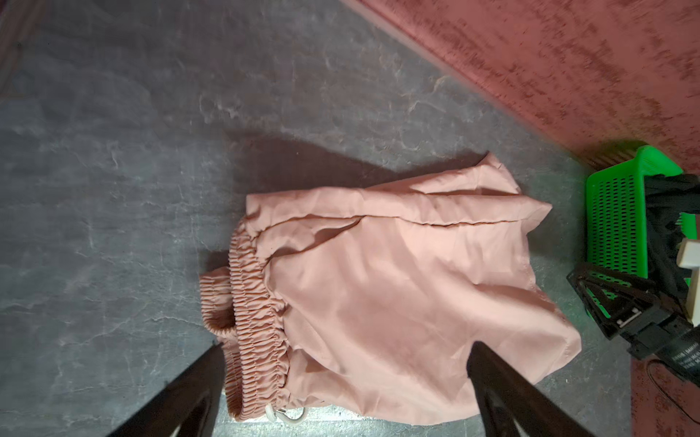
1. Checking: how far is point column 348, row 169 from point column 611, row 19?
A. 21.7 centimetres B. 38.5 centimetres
B
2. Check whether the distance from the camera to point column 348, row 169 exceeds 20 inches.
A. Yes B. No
B
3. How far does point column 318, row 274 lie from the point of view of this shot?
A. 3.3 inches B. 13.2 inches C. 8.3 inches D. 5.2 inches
C
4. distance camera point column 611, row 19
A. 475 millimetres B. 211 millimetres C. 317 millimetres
C
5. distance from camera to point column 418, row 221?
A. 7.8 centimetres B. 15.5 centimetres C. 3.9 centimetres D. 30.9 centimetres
D
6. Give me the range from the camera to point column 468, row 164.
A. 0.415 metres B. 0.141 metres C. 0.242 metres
A
